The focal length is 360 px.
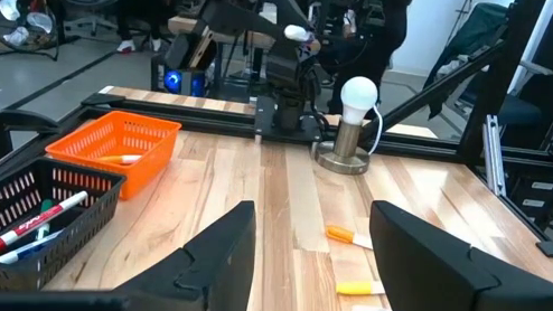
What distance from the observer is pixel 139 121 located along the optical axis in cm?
56.2

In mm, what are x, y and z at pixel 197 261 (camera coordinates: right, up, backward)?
(-15, -20, -68)

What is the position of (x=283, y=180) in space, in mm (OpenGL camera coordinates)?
(11, -39, -557)

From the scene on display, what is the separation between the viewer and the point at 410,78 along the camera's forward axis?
3881 mm

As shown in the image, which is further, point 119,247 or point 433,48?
point 433,48

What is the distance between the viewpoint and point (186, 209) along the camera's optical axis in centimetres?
46.1

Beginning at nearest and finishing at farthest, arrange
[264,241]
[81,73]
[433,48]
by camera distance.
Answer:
1. [264,241]
2. [81,73]
3. [433,48]

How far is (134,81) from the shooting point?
342.3 centimetres

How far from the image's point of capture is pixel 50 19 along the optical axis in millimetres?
3585

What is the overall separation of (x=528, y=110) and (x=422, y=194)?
220.9 centimetres

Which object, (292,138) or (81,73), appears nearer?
(292,138)

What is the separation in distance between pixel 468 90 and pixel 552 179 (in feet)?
6.224

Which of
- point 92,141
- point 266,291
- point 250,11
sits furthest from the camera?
point 92,141

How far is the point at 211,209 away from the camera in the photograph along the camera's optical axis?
46.8 centimetres

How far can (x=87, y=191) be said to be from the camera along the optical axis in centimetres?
41.9

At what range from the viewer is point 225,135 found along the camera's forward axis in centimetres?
66.8

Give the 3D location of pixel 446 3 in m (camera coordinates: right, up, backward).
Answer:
(1.704, 1.525, -3.594)

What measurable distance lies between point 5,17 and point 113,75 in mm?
1217

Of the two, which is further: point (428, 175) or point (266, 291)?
point (428, 175)

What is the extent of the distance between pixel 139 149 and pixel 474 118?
59.3cm

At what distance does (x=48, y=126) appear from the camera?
545 millimetres

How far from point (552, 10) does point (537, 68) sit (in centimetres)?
41.5

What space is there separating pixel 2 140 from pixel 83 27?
166.28 inches
